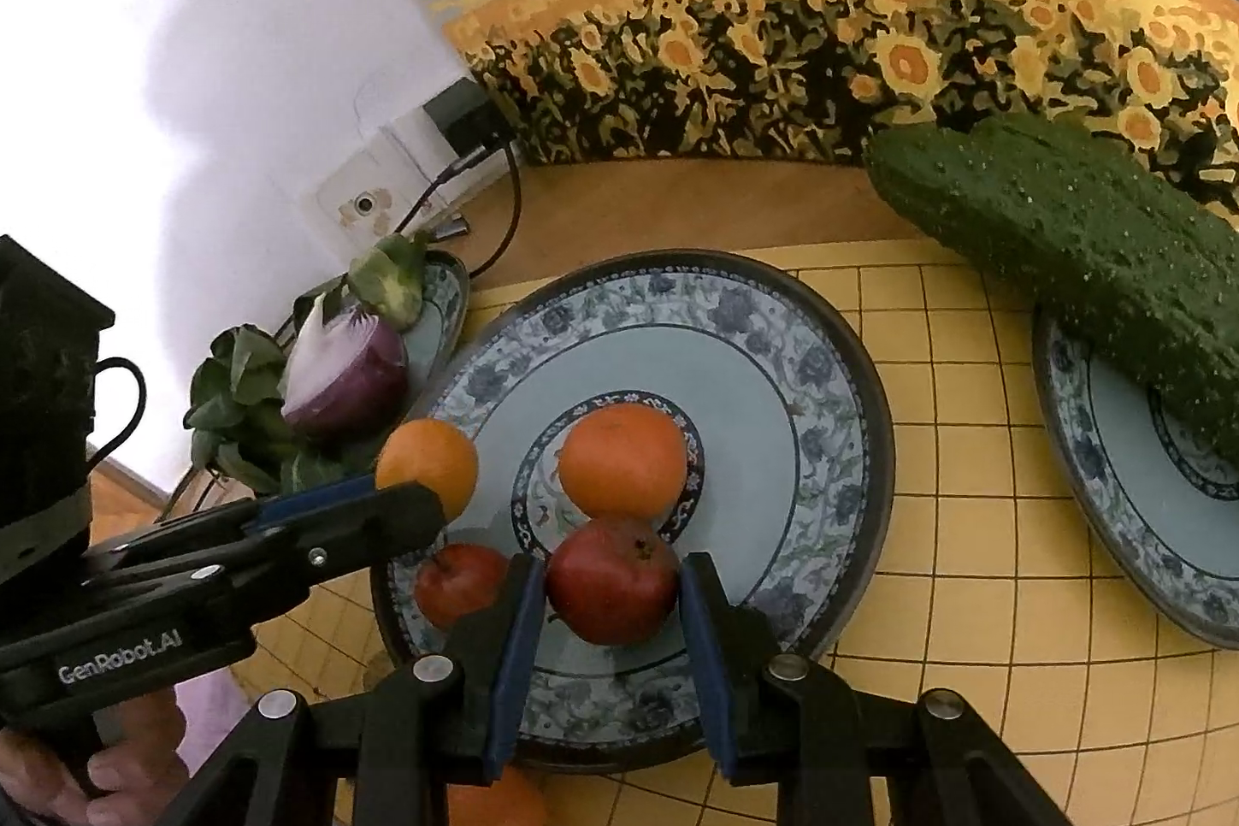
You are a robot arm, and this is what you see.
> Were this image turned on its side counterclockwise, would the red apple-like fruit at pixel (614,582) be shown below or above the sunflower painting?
Below
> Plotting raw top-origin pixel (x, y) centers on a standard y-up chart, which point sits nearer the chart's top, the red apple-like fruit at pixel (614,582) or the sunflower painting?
The red apple-like fruit
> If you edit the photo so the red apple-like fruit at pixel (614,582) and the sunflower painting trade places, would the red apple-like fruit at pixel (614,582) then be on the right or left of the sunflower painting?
Right
